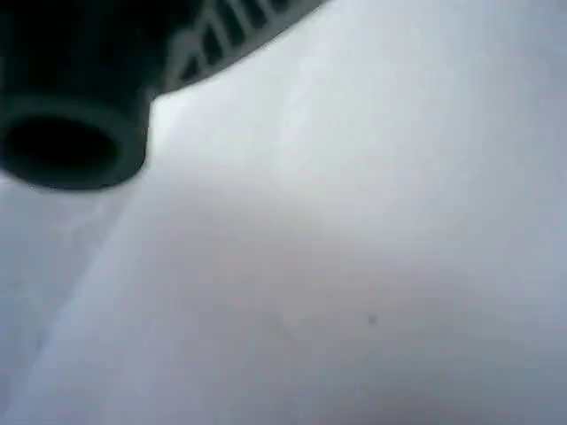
Query: Estimate the real-world distance between the point at column 122, row 280 and the point at column 130, row 409. (Unit: cm) Format: JSON
Result: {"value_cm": 6.1}
Query: Could you check if the point at column 131, row 197 is closer to the camera than 20 cm? Format: JSON
Result: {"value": true}
Query: Using depth, how far is the point at column 131, row 197 from the point at column 121, row 336? (Unit: cm) Format: JSON
Result: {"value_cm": 5.9}
Query: Depth estimate for the point at column 218, row 88, please. (Unit: cm) Format: JSON
Result: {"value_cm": 14.3}
Query: What is the depth value of the point at column 121, row 336? (Unit: cm) Format: JSON
Result: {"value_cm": 16.6}
Query: Would you say the point at column 130, row 409 sits under 8 cm away from the camera? Format: JSON
Result: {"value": false}
Query: How far away from the viewer does the point at column 122, row 280 sit? (Unit: cm) Format: JSON
Result: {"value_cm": 16.0}
